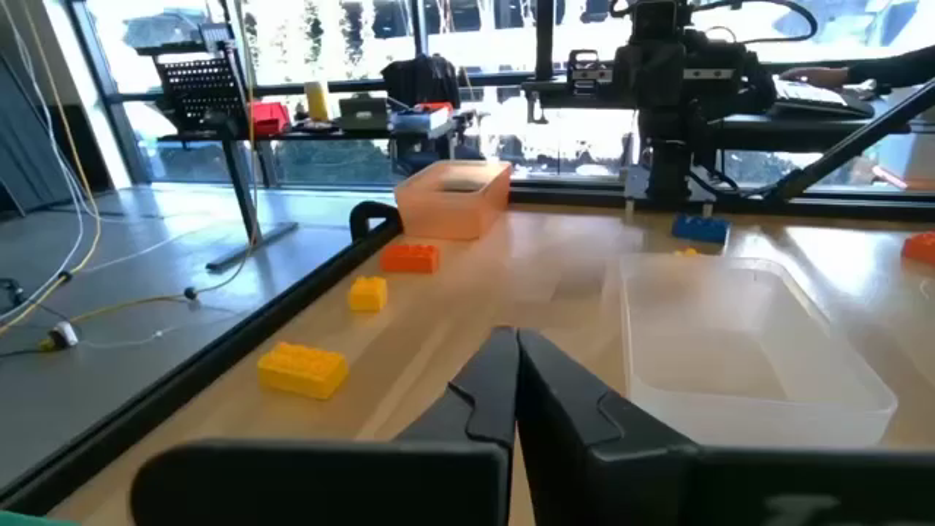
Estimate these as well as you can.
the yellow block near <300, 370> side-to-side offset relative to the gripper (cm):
14.3 left
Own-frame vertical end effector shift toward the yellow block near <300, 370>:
down
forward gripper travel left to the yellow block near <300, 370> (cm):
21.8
